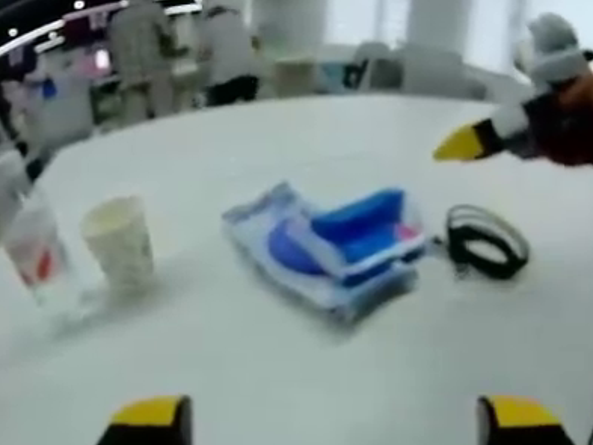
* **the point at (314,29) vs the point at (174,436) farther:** The point at (314,29)
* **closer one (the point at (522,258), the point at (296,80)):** The point at (522,258)
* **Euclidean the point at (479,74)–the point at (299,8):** 3.43 m
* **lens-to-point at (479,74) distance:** 2.15 m
